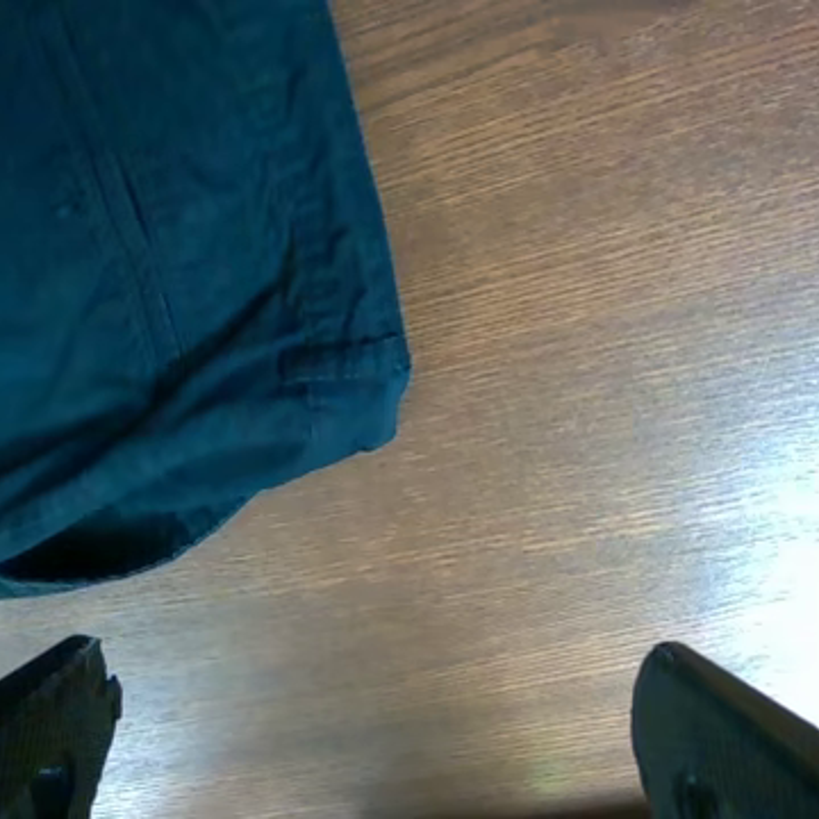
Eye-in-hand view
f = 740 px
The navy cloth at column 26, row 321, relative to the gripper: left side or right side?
left
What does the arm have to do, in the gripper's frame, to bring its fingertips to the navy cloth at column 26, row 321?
left 5.7 in / down 0.9 in / forward 8.6 in
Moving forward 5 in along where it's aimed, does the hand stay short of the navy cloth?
yes
